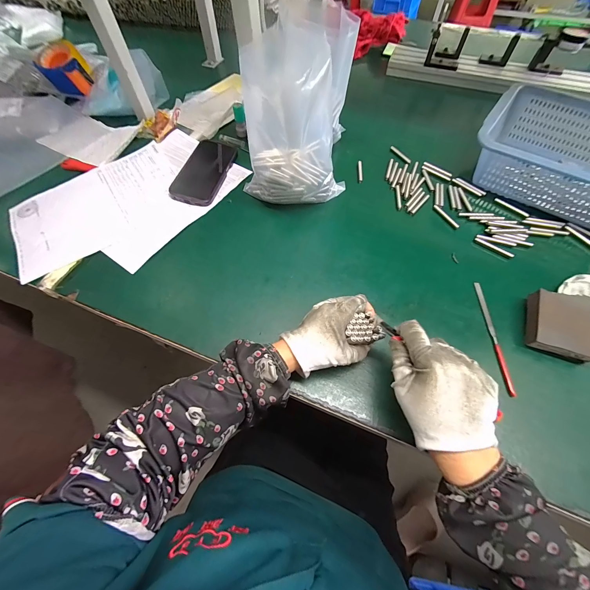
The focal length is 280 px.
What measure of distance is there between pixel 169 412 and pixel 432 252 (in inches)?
16.54

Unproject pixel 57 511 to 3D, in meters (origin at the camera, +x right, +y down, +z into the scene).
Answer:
(-0.166, 0.152, 0.193)

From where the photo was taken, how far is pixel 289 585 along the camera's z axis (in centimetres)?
18.8

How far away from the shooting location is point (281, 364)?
0.988ft

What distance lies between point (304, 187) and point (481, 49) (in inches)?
26.87

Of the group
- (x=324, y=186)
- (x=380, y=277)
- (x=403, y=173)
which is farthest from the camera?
(x=403, y=173)

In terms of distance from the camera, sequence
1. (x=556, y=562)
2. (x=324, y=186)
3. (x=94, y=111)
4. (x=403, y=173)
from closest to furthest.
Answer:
(x=556, y=562)
(x=324, y=186)
(x=403, y=173)
(x=94, y=111)

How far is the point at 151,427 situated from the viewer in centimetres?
25.1

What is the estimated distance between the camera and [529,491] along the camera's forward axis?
21.8 cm

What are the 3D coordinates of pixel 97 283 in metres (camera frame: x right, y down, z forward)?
(-0.302, -0.017, 0.423)

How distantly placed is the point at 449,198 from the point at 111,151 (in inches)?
27.02

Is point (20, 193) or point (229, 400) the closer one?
point (229, 400)

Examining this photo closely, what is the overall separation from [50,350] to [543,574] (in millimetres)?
816

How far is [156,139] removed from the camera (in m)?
0.583

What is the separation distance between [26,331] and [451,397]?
0.939 meters

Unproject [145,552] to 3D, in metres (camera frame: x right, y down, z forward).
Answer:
(-0.108, 0.186, 0.200)

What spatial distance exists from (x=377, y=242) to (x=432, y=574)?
91.7cm

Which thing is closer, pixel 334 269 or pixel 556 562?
pixel 556 562

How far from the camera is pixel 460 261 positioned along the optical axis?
43.0 centimetres

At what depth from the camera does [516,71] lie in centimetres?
69.1

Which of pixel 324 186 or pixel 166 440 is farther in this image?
pixel 324 186

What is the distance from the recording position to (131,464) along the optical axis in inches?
9.16

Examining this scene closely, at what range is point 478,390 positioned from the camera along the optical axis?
9.48 inches
